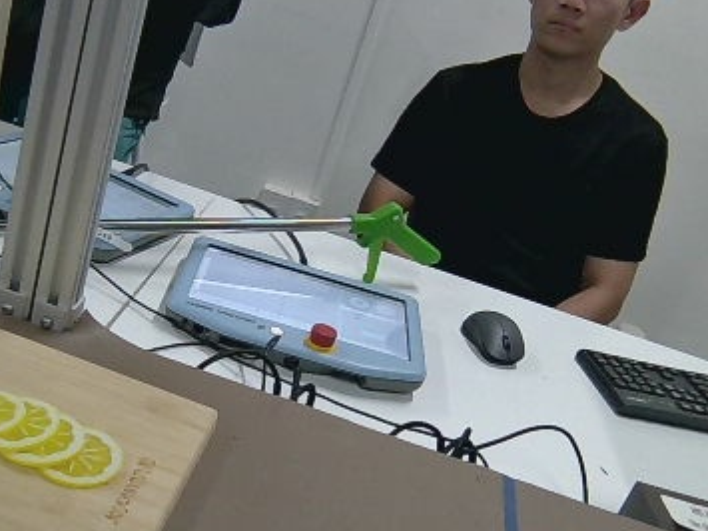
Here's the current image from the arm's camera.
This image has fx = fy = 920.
Let me know the depth of pixel (555, 420). Answer in cm.
110 cm
At what distance from the camera does pixel (18, 426) appear? Answer in cm.
55 cm
Estimate the distance from the camera to pixel (375, 54). Answer in cm.
254 cm
Depth check: is pixel (74, 482) in front of pixel (88, 204) from the camera's point of view? (Y/N)
Y
Where along the depth axis is pixel (40, 424), counting from the camera? Answer in cm.
56 cm
